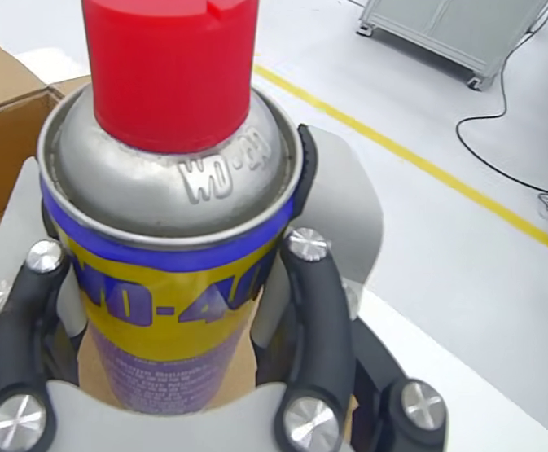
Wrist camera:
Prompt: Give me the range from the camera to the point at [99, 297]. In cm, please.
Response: 9.2 centimeters.

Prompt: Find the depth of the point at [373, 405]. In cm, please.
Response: 8.5 centimeters.

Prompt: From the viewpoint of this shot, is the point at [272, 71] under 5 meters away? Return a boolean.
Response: True

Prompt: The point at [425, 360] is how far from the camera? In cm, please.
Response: 51.8 centimeters.

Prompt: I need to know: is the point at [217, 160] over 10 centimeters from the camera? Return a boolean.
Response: False

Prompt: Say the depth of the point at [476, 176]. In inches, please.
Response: 80.2 inches.

